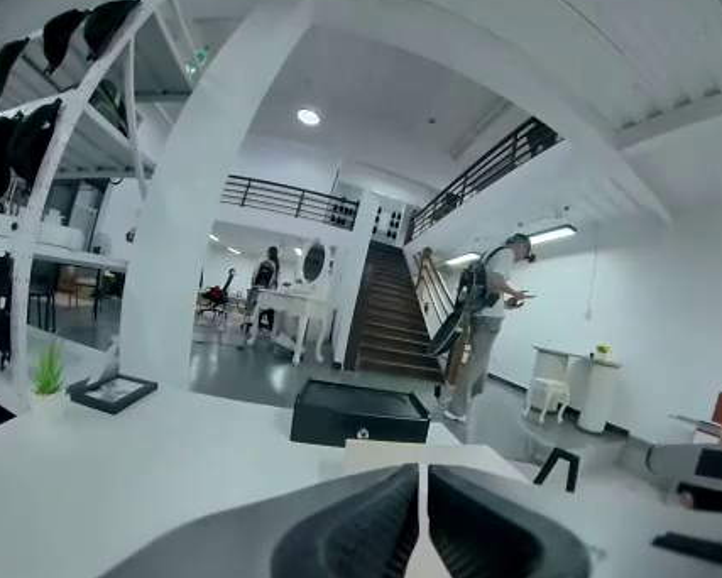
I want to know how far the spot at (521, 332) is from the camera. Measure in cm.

approximately 345.5 centimeters

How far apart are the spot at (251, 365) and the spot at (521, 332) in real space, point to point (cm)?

approximately 379.3 centimeters

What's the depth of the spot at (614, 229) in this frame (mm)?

approximately 2280 millimeters

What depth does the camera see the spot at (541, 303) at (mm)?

approximately 3221 millimeters

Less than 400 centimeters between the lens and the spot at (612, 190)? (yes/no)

yes

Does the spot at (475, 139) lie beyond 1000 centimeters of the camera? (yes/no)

no

